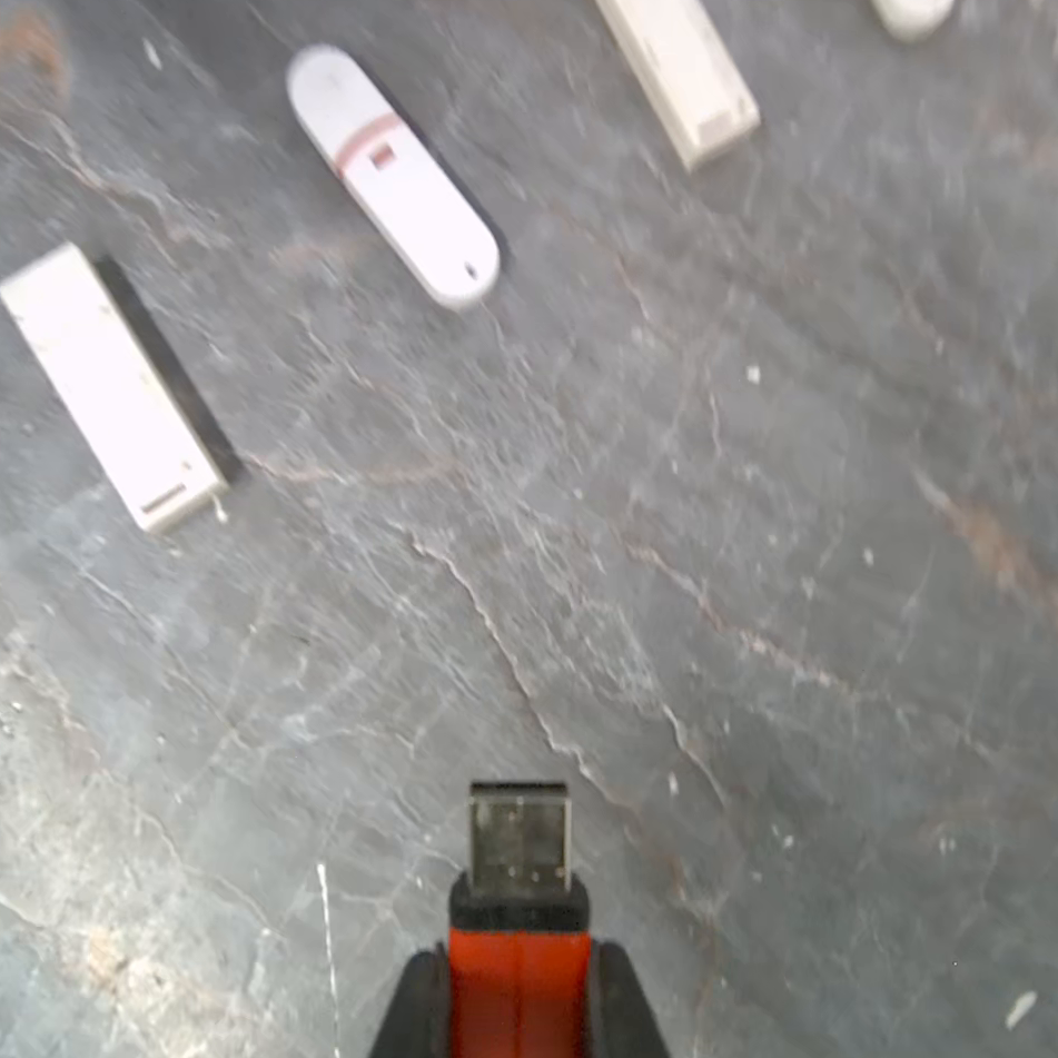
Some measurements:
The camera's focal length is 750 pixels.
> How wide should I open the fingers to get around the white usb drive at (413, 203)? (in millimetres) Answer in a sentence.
In reality, the white usb drive at (413, 203) is 19 millimetres wide.
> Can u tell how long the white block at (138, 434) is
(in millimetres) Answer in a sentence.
The maximum extent of the white block at (138, 434) is roughly 58 millimetres.
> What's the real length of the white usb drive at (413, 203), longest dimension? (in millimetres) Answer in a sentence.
Lengthwise, the white usb drive at (413, 203) comes in at around 64 millimetres.
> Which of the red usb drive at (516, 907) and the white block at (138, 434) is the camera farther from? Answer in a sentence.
Between the red usb drive at (516, 907) and the white block at (138, 434), the object deeper in the scene is the white block.
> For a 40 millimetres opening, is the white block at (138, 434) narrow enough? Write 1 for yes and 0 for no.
1
